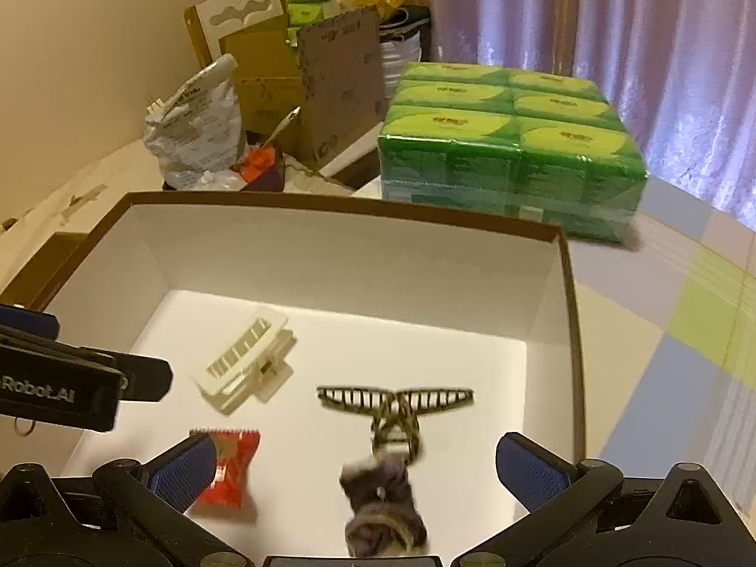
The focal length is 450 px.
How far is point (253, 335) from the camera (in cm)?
33.5
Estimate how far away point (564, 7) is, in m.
0.92
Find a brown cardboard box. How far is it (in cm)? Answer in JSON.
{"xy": [331, 78], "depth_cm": 102.2}
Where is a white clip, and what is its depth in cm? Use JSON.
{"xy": [252, 364], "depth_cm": 31.2}
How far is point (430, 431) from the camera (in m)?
0.29
